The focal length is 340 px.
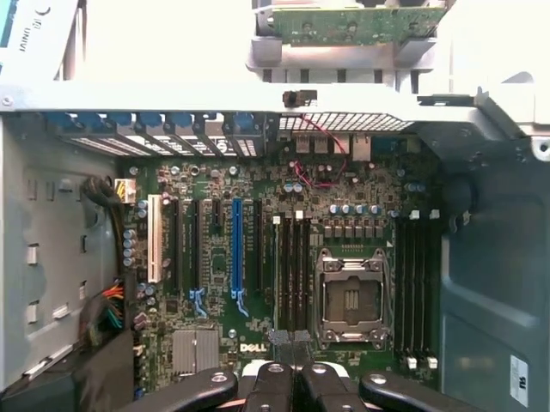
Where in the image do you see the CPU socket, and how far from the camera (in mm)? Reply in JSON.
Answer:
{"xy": [350, 299], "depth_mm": 342}

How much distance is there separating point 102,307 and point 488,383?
325 mm

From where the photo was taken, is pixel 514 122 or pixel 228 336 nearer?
pixel 514 122

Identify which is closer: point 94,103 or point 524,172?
point 94,103

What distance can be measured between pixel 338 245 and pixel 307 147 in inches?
4.10

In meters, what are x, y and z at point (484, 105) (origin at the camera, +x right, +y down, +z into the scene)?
(0.129, -0.065, 0.206)

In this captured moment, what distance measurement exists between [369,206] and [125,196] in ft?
0.78

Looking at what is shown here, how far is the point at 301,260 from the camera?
34.2cm

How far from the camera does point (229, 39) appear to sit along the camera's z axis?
35.8 centimetres

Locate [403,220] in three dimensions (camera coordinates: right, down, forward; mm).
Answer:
(130, 10, 340)

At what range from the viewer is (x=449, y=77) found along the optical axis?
366 mm

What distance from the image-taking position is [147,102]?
19.1cm

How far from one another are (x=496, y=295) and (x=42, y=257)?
337 millimetres

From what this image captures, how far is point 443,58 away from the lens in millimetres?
366

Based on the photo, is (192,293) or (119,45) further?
(119,45)

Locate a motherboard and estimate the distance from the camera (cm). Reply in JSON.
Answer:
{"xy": [214, 283], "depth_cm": 34.2}

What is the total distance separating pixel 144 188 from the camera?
13.43 inches

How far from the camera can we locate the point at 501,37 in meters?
0.37

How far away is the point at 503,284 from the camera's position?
254 millimetres
